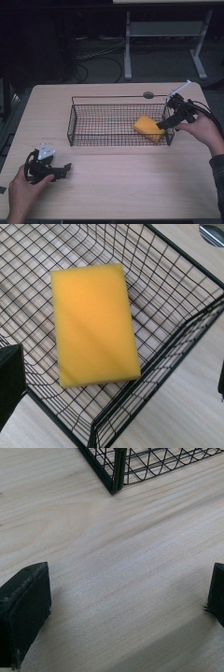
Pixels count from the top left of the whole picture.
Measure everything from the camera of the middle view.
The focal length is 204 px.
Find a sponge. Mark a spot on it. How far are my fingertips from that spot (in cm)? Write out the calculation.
Where the fingertips would meet: pixel (117, 347), depth: about 11.2 cm
Sponge: pixel (97, 323), depth: about 18.0 cm
Ahead = object depth - fingertip depth = 18.0 - 11.2 = 6.8 cm
Right of the fingertips: about -1.2 cm
Down from the fingertips: about -1.8 cm
Straight-line distance = sqrt(ahead^2 + right^2 + down^2) = sqrt(6.8^2 + (-1.2)^2 + (-1.8)^2) = 7.1 cm
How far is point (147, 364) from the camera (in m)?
0.205
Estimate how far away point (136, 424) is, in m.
0.193
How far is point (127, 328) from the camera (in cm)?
18.0
